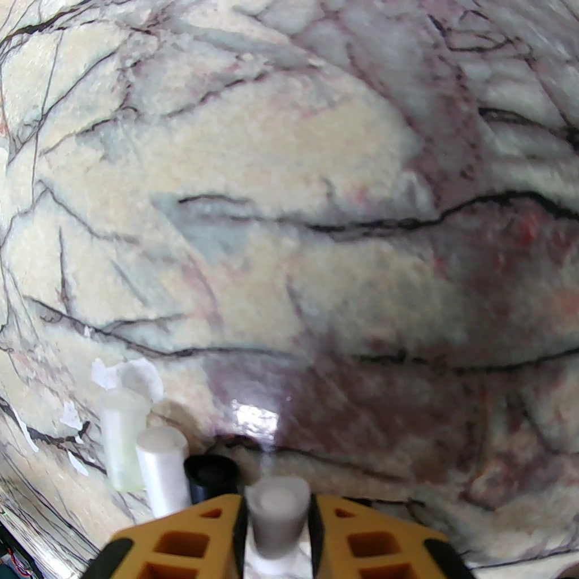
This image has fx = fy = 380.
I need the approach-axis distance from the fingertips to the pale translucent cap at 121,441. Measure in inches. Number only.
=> 0.8
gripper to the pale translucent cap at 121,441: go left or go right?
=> left
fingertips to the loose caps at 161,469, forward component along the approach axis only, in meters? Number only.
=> 0.006
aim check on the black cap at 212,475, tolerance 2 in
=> yes
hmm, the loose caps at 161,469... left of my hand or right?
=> left
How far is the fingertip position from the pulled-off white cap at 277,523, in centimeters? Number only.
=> 1.2
